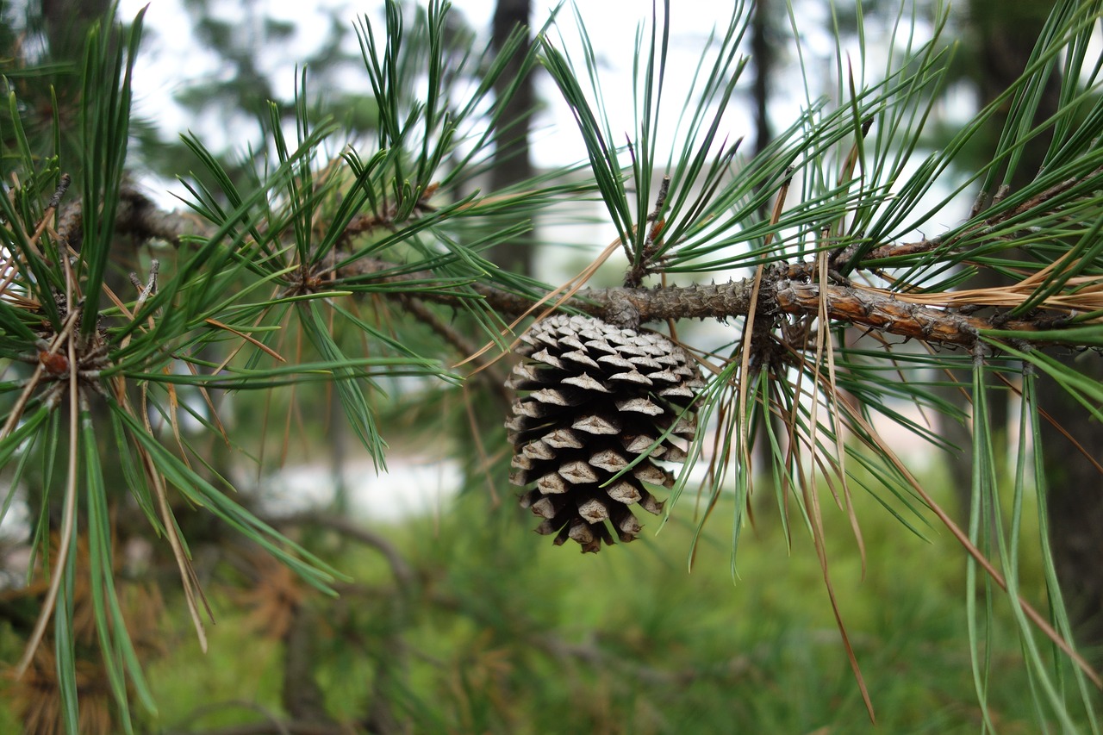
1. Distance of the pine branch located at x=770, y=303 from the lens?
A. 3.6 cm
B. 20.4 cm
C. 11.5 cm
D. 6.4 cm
B.
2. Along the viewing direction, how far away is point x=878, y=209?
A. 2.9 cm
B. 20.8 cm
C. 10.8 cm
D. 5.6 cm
B.
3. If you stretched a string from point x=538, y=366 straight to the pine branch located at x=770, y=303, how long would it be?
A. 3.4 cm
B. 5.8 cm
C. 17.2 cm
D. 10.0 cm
B.
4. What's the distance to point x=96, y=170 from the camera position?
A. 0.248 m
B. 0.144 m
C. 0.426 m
B.
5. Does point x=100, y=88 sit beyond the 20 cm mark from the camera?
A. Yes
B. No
B.
